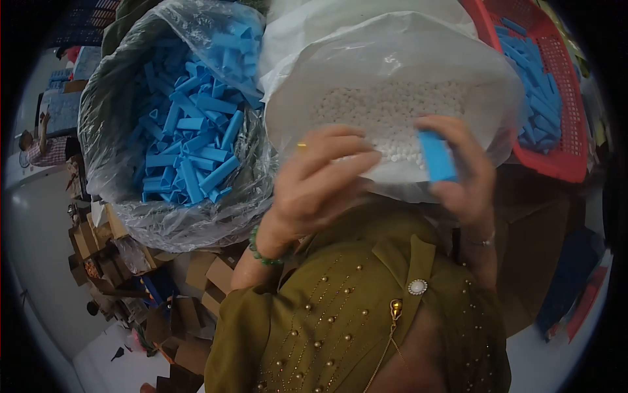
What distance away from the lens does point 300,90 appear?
0.813ft

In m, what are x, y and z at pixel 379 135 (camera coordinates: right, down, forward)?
(0.110, -0.111, 0.305)

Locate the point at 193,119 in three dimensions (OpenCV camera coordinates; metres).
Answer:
(-0.240, -0.170, 0.333)

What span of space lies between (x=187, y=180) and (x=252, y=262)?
0.725 ft

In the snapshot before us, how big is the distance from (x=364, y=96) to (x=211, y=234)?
0.41 metres

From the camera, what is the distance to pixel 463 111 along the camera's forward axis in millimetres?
237

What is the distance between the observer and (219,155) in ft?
1.18

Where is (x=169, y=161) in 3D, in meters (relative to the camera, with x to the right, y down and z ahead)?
(-0.311, -0.090, 0.354)

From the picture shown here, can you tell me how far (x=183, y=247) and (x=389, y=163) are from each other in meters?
0.46

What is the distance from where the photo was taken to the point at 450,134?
138mm

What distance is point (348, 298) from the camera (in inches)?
7.26

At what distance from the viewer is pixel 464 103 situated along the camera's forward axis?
23.2 centimetres

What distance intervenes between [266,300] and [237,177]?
257mm

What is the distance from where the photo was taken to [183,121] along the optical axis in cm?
33.6

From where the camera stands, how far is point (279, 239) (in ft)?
0.73

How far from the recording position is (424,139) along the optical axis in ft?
0.58
